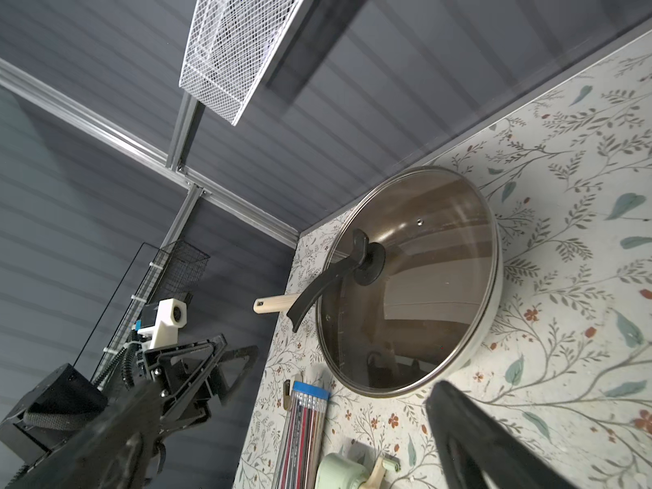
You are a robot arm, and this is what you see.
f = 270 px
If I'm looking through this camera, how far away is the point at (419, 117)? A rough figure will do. 54 cm
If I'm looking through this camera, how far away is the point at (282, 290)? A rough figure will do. 94 cm
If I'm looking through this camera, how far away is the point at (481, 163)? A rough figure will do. 47 cm
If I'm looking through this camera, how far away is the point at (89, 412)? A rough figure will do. 25 cm
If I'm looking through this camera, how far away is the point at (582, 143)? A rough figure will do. 36 cm
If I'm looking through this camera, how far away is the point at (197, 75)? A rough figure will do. 40 cm
